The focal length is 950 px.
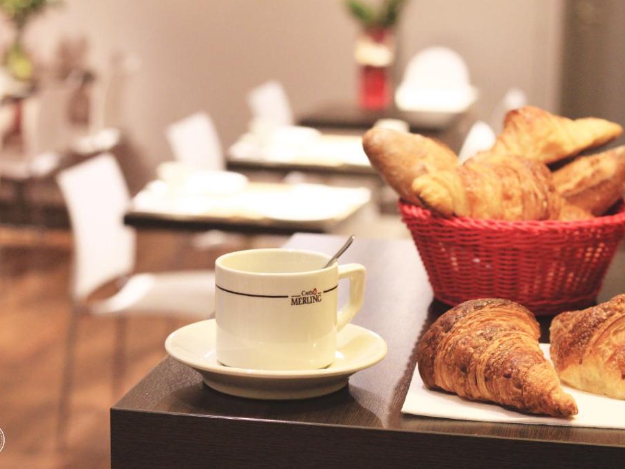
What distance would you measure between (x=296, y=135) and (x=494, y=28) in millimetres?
2260

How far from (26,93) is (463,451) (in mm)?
4868

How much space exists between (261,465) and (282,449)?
2cm

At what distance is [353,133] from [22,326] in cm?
158

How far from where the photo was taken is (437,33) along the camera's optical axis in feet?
17.9

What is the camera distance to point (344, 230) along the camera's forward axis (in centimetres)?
257

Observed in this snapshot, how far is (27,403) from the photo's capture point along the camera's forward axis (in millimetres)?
2993

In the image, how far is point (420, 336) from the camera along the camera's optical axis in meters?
0.99

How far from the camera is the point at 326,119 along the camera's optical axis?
409cm

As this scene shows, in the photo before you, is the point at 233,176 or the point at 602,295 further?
the point at 233,176

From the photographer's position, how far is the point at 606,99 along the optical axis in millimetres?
5525

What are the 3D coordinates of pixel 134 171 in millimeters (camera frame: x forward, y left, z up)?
(5852, 1095, 389)

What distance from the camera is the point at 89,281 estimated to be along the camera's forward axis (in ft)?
8.64

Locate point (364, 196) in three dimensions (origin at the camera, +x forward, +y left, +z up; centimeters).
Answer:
(273, -15, 11)

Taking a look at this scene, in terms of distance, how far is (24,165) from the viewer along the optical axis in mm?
4862

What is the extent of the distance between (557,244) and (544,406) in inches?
12.3

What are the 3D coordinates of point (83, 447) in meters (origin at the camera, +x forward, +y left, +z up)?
(2.68, 0.65, -0.60)

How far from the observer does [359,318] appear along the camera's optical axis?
1.04 m

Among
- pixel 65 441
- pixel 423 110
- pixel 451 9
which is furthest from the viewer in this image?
pixel 451 9

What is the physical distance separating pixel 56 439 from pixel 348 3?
2.36m

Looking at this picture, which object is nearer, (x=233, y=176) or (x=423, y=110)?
(x=233, y=176)

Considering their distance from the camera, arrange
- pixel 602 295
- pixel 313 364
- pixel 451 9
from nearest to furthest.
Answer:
pixel 313 364
pixel 602 295
pixel 451 9

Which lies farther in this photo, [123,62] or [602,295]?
[123,62]
